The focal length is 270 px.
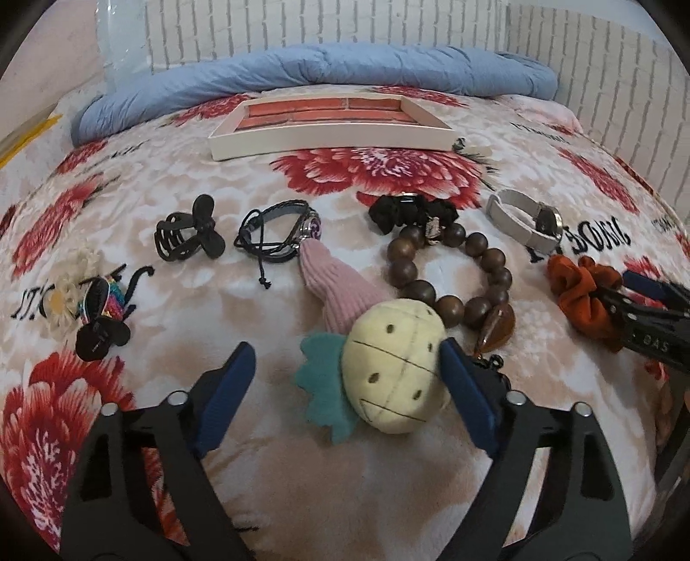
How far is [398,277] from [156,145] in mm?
526

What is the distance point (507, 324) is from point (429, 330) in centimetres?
6.5

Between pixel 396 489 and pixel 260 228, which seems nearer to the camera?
pixel 396 489

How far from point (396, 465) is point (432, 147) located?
362 mm

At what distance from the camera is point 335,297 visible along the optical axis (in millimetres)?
136

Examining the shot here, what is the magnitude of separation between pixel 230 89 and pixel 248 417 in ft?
2.905

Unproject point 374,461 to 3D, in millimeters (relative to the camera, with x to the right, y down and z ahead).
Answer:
(13, 80, 94)

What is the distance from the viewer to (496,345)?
0.423ft

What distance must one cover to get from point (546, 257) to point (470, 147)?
0.843 ft

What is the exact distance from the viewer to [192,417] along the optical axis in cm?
6.1

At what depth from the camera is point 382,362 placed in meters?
0.097

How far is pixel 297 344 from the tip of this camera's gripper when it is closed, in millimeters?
28

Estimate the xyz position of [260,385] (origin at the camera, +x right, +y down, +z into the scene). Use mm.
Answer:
(-42, 56, 122)

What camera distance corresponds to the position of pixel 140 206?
229mm

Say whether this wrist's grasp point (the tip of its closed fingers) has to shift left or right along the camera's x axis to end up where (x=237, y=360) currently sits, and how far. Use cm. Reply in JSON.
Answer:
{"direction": "left", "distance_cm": 4.0}

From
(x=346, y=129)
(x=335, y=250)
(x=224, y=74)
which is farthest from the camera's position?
(x=224, y=74)

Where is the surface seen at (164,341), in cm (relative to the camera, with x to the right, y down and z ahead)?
(-11.2, 4.1, 13.4)

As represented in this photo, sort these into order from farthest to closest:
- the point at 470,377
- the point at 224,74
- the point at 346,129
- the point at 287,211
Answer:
1. the point at 224,74
2. the point at 346,129
3. the point at 287,211
4. the point at 470,377

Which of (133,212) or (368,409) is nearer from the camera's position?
(368,409)

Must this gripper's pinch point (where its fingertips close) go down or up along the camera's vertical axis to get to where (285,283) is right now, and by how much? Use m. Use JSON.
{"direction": "up", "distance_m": 0.029}

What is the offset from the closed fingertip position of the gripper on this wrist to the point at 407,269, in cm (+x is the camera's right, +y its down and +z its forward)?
(3.9, -3.8, 3.1)

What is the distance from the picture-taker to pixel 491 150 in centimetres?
36.1

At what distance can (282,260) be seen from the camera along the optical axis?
0.588 feet

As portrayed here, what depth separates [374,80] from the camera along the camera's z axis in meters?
0.695

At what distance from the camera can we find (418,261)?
0.611 feet

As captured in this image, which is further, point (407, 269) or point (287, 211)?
point (287, 211)

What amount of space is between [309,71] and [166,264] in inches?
30.85
